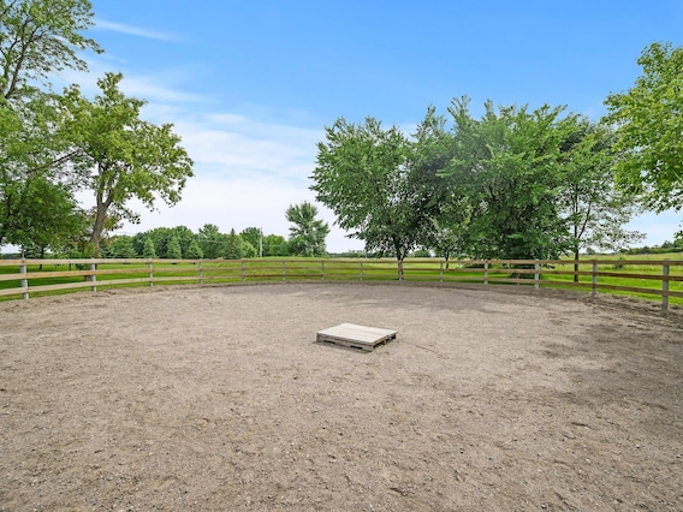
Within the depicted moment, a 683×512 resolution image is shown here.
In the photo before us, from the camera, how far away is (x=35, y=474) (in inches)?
88.0

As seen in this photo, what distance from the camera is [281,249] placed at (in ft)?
186

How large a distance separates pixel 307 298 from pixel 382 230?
867 centimetres

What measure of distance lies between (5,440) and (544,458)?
13.8 feet

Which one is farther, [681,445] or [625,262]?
[625,262]

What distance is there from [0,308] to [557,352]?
12555mm

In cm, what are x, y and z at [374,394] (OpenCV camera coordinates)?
(35, 146, 342)

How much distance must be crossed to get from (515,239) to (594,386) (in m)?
13.1

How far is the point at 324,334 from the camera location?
17.6 feet

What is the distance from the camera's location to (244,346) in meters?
5.16

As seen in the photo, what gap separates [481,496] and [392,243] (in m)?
17.7

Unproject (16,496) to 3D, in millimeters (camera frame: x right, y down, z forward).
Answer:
(-2010, 1491, 2021)

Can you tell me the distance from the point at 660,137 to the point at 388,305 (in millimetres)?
9240

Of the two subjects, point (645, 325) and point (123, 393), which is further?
point (645, 325)

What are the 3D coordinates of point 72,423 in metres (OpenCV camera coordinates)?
(-2.37, 1.48, 2.88)

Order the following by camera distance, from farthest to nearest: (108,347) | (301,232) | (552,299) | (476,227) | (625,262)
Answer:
(301,232), (476,227), (552,299), (625,262), (108,347)

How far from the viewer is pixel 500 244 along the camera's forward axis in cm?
1598

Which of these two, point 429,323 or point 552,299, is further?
point 552,299

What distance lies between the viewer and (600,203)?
1786cm

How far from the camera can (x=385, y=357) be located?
4648 millimetres

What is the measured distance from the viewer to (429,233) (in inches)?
760

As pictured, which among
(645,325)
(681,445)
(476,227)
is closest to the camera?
(681,445)

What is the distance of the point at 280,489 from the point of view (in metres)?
2.04
